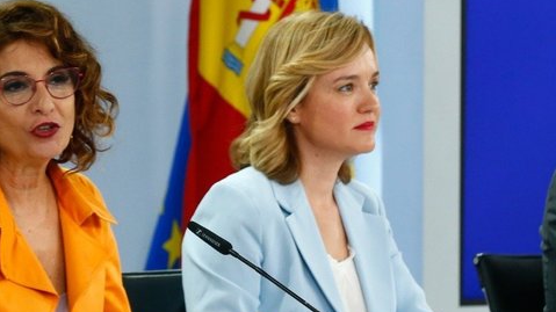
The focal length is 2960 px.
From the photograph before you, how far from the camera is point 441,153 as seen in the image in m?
9.77

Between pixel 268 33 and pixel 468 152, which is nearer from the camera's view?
pixel 268 33

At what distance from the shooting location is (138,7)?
29.9ft

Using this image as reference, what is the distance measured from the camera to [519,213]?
9.89m

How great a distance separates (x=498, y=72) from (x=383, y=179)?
0.60 meters

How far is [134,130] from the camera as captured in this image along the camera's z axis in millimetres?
9156

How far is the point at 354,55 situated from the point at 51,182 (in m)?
0.93

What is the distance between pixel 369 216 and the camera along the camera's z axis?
22.7ft

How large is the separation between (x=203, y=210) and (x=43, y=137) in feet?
2.44

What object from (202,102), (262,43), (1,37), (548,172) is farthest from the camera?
(548,172)

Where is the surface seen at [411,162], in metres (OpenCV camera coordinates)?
(0.44, 0.02, 9.68)

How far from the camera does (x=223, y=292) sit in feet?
20.1

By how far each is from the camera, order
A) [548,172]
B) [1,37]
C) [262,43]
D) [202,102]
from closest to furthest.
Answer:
[1,37] → [262,43] → [202,102] → [548,172]

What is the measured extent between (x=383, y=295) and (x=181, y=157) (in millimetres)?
2257

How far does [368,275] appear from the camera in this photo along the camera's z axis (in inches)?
262

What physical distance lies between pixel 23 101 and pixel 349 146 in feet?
3.51

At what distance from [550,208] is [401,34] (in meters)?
2.52

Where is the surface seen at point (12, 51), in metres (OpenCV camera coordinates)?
(-0.53, -0.21, 5.88)

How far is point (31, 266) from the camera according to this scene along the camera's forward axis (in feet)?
18.6

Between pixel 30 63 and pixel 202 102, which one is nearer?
pixel 30 63

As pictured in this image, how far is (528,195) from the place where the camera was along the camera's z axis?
9932mm

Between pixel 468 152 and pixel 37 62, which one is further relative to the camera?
pixel 468 152

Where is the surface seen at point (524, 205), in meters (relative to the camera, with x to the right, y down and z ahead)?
(0.83, 0.17, 9.91)
